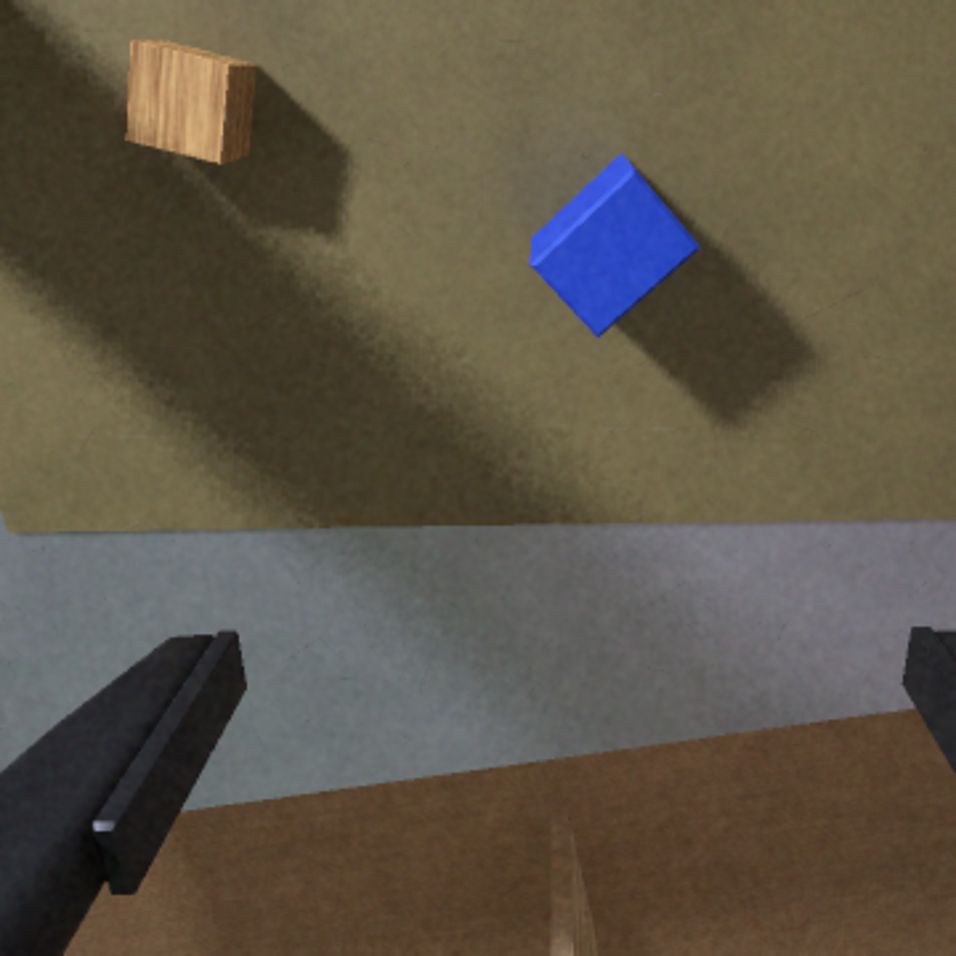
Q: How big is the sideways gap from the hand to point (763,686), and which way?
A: Around 10 cm right.
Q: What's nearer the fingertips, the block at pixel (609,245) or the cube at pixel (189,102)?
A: The block.
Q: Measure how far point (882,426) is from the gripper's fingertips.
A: approx 30 cm
